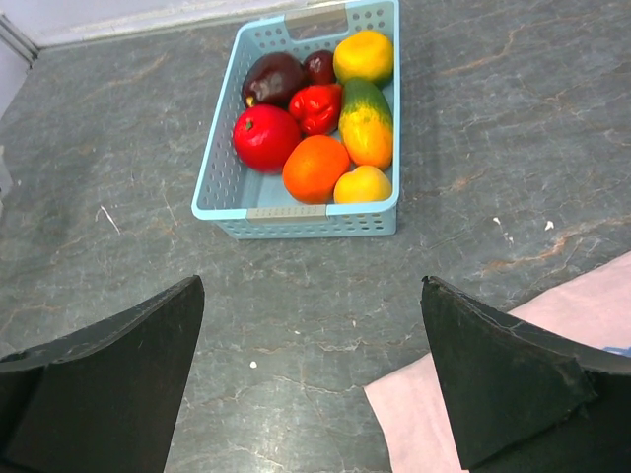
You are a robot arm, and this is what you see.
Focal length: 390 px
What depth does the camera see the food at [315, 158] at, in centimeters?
Looks like 39.7 cm.
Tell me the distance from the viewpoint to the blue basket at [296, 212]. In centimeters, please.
The blue basket at [296, 212] sits about 35.5 cm away.
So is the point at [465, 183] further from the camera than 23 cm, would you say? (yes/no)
Yes
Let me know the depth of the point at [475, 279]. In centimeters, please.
Approximately 36.9 cm.
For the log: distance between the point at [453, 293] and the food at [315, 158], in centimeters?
29.6 cm
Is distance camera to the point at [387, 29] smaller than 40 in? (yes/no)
Yes
